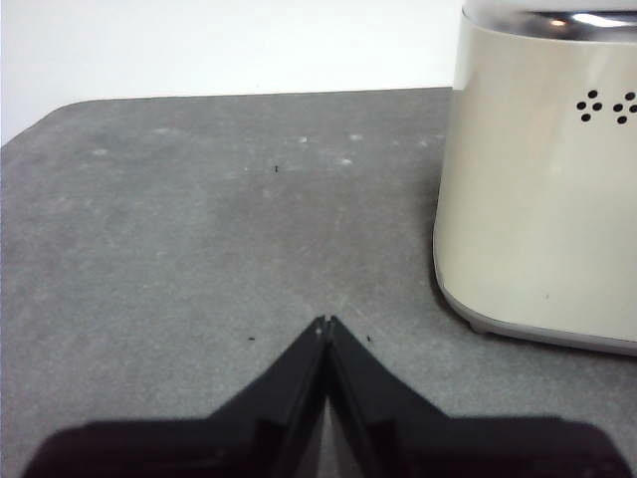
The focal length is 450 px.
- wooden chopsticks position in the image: No wooden chopsticks visible.
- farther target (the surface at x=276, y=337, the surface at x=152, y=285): The surface at x=152, y=285.
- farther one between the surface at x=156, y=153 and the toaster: The surface at x=156, y=153.
